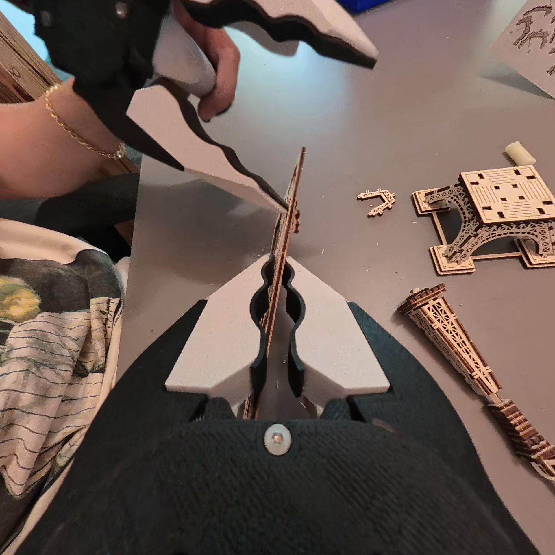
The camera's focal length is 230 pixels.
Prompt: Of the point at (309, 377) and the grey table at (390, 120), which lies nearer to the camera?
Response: The point at (309, 377), I think.

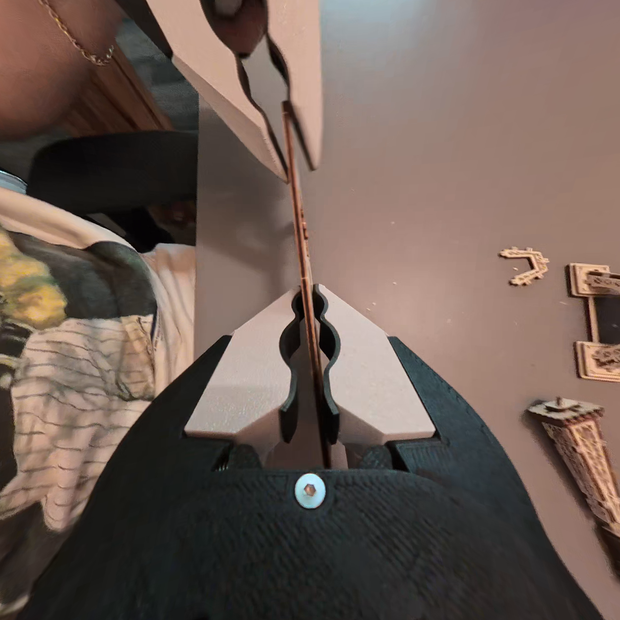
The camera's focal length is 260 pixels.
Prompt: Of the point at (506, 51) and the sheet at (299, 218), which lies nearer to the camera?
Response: The sheet at (299, 218), I think.

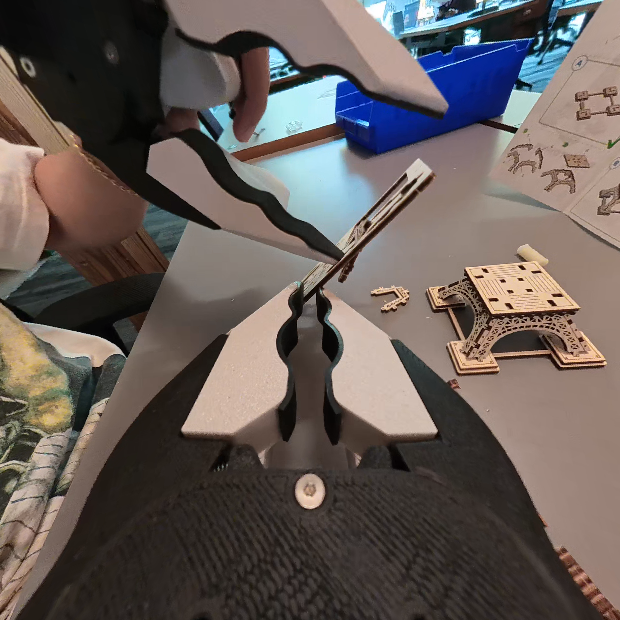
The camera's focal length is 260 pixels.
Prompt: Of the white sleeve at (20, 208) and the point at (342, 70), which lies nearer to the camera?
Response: The point at (342, 70), I think.

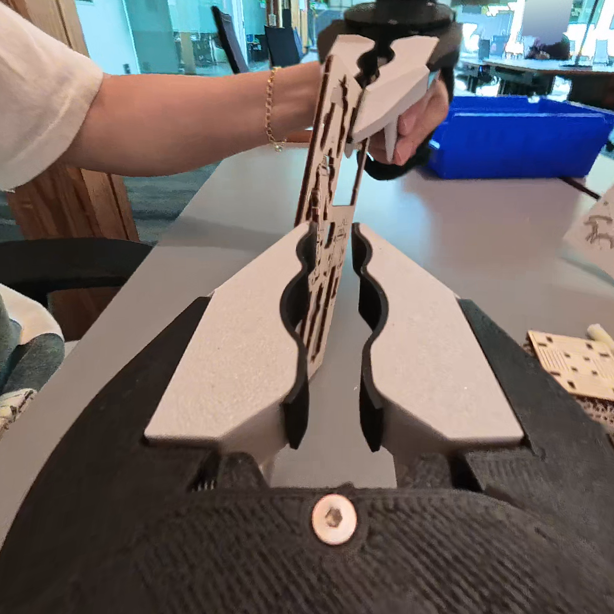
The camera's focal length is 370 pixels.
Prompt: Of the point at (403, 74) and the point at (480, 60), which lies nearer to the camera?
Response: The point at (403, 74), I think.

